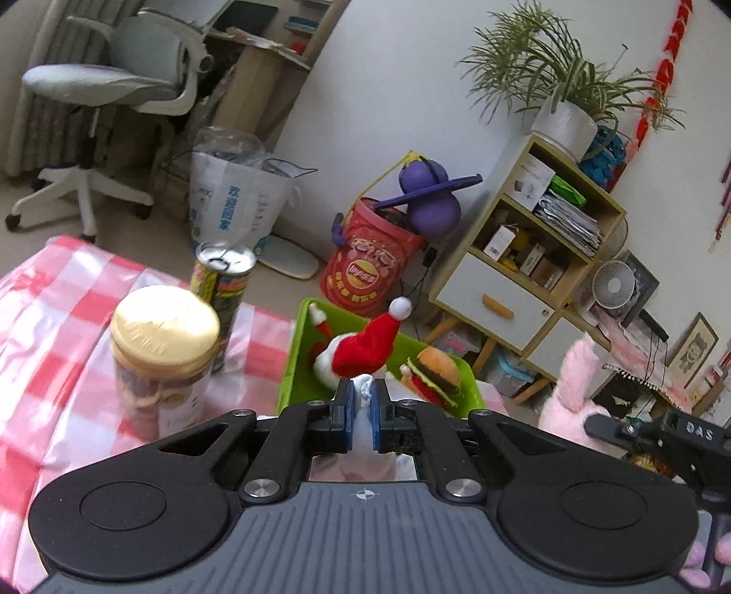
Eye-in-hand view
### Distance of the spot at pixel x=89, y=379 from the lens? Use mm.
233

### Which one is less deep in the scene, the spot at pixel x=414, y=266 or the spot at pixel x=548, y=53?
spot at pixel x=548, y=53

### please estimate depth for the spot at pixel x=274, y=80
Use mm.
1070

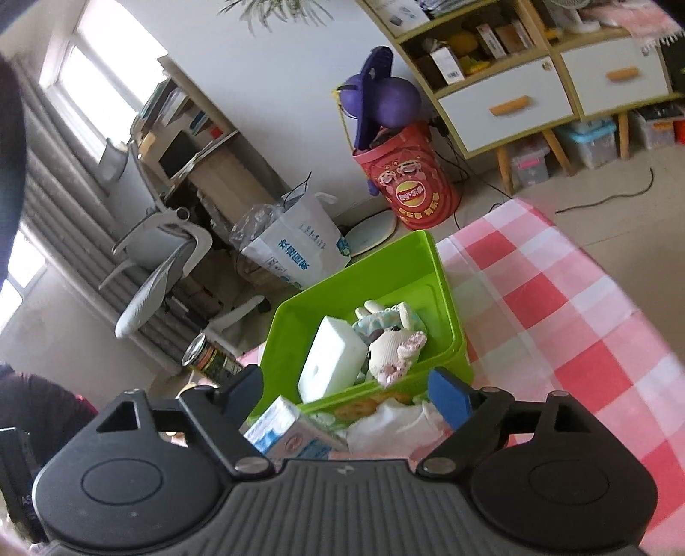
### Distance of the spot at pixel x=475, y=191 from the lens? Use mm.
996

### Which one is less deep in the scene, the spot at pixel x=309, y=392 or the spot at pixel x=220, y=210?
spot at pixel x=309, y=392

### please estimate depth for the spot at pixel x=280, y=84
Use mm.
1003

